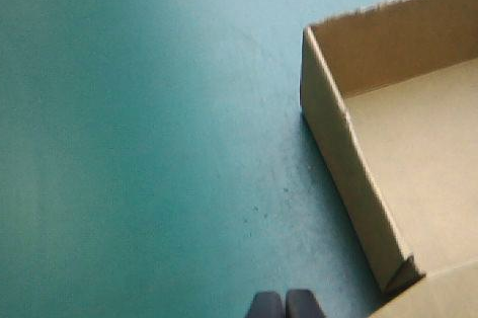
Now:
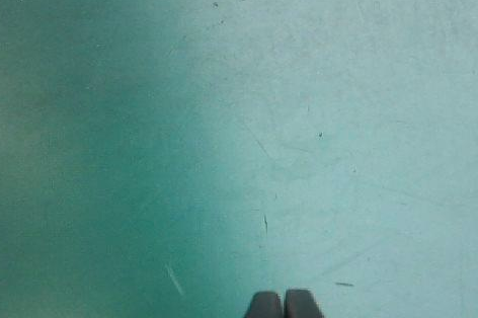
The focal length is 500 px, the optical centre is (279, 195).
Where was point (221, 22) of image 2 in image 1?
[249, 235]
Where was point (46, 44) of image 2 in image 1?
[120, 256]
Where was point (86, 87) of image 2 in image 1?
[150, 291]
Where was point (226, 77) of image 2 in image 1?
[253, 280]
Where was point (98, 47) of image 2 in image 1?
[159, 258]
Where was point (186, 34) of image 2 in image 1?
[224, 246]
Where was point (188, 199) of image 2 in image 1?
out of view
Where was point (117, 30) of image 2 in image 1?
[173, 244]
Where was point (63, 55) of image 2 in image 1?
[133, 265]
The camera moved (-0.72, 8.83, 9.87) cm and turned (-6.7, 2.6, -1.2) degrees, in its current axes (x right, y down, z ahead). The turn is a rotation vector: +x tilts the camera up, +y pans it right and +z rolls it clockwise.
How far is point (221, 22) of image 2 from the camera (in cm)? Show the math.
In image 1: (249, 235)
Lens distortion: small
With the camera's turn undone = (249, 235) rotated by (6.7, -2.6, 1.2) degrees = (226, 176)
Parallax in y = 176 - 22 = 154 px
Pixels from centre = 176 - 195 = -19 px
Depth = (focal length * move down - pixels from centre * move ahead) / parallax = (500 * 8.83 - (-19) * 9.87) / 154 = (4415 - (-187.53)) / 154 = 4602.53 / 154 = 29.9 cm
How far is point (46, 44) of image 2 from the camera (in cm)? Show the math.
In image 1: (120, 256)
Lens distortion: small
With the camera's turn undone = (120, 256) rotated by (6.7, -2.6, 1.2) degrees = (95, 194)
Parallax in y = 194 - 44 = 150 px
Pixels from centre = 194 - 195 = -1 px
Depth = (focal length * move down - pixels from centre * move ahead) / parallax = (500 * 8.83 - (-1) * 9.87) / 150 = (4415 - (-9.87)) / 150 = 4424.87 / 150 = 29.5 cm
